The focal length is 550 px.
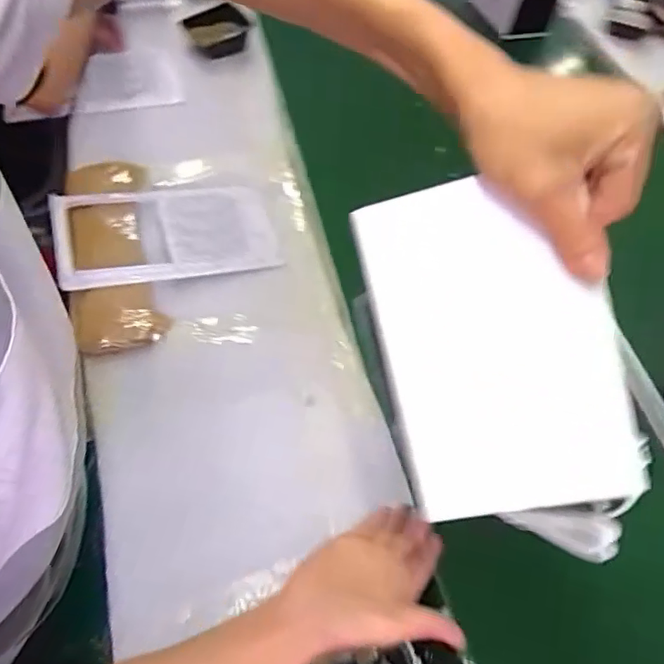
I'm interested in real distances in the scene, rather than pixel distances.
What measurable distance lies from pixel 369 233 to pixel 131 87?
109.2 cm

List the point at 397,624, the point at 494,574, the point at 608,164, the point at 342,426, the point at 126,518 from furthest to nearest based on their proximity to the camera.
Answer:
the point at 494,574 > the point at 342,426 > the point at 126,518 > the point at 397,624 > the point at 608,164

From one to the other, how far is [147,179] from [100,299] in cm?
30.4

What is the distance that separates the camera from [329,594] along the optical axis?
43.8 cm

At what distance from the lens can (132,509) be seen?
700mm

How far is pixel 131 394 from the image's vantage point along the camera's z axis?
778 mm

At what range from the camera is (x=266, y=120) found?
3.847 ft

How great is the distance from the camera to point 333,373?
848 mm

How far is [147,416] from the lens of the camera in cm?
77.0

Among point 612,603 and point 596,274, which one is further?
point 612,603

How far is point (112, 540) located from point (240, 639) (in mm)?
320

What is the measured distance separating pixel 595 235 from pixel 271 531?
0.57 metres

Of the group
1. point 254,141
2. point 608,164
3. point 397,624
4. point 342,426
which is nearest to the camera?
point 608,164

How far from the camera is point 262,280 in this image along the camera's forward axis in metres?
0.93

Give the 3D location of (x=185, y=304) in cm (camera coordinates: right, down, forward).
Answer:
(-23.1, -4.3, 87.2)

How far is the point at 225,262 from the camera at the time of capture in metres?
0.92

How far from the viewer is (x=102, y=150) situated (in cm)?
115.1

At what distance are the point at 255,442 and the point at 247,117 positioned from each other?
2.413 feet

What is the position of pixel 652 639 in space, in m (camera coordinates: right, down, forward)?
(0.485, 0.466, 0.837)

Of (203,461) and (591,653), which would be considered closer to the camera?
(203,461)

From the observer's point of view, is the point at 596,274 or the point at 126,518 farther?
the point at 126,518

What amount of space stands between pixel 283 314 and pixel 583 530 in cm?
58.1

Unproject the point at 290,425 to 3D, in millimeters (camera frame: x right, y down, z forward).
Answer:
(-59, 135, 796)
